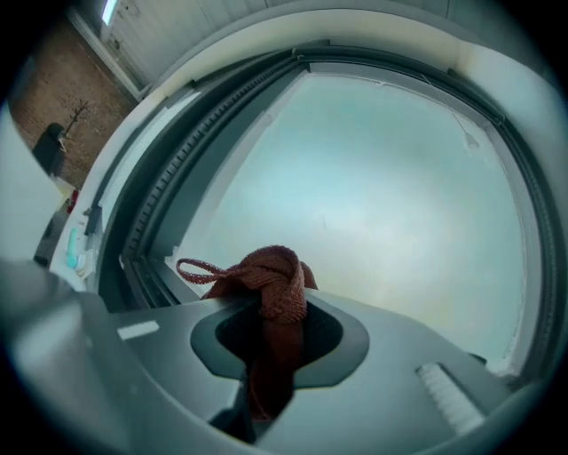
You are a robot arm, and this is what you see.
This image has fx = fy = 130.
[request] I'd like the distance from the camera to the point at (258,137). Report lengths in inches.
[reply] 10.1 inches
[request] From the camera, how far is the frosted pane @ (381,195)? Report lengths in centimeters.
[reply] 15.9 centimeters
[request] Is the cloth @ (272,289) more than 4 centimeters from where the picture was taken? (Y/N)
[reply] Y
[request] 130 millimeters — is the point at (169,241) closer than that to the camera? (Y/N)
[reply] N
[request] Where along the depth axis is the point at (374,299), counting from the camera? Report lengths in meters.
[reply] 0.121 meters
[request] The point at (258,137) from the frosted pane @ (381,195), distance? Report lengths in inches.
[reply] 10.1 inches
